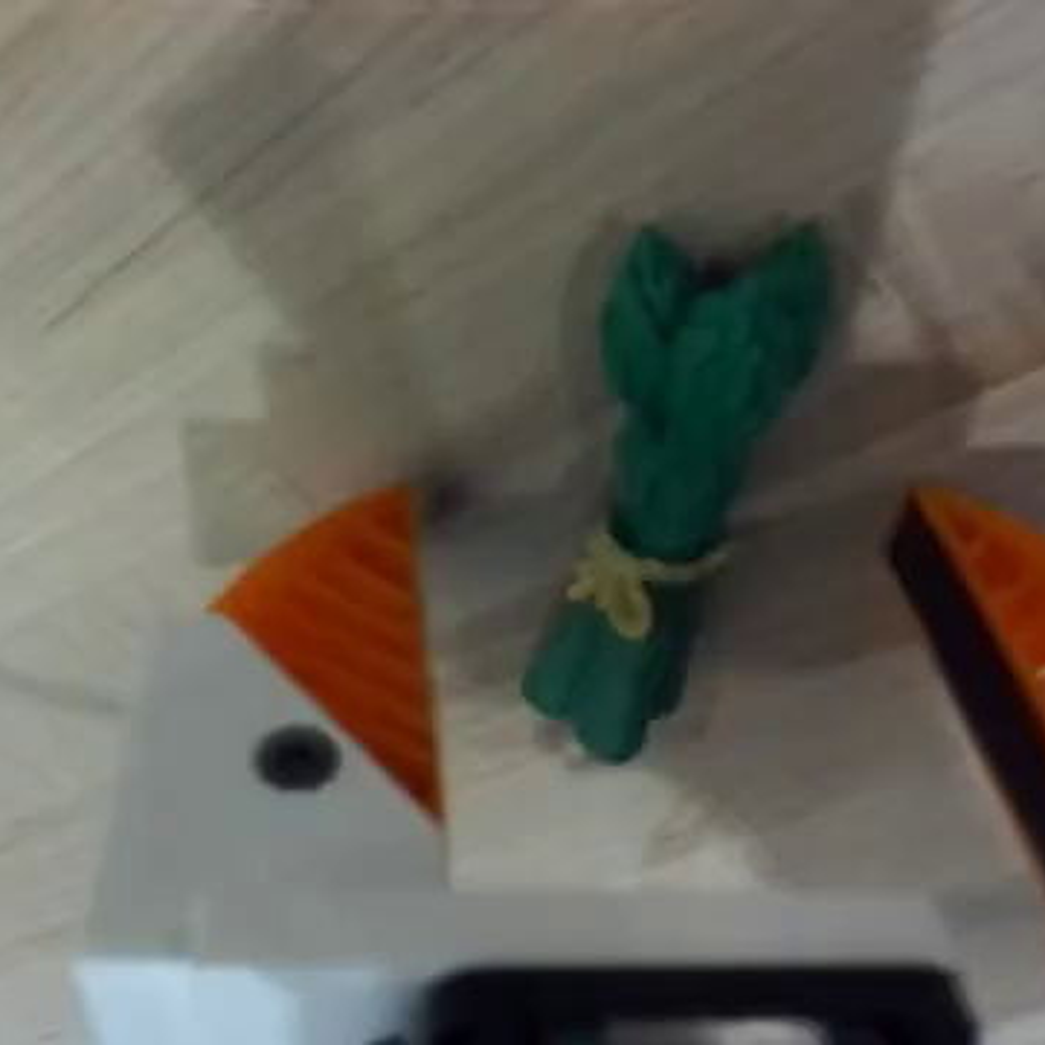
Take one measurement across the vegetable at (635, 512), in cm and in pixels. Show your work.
Actual span ≈ 9.5 cm
Endpoints: (551, 718), (743, 251)
Apparent span = √((743 - 551)² + (718 - 251)²) = 505 px
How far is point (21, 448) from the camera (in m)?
0.197
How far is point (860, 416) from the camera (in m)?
0.190
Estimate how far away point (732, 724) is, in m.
0.224
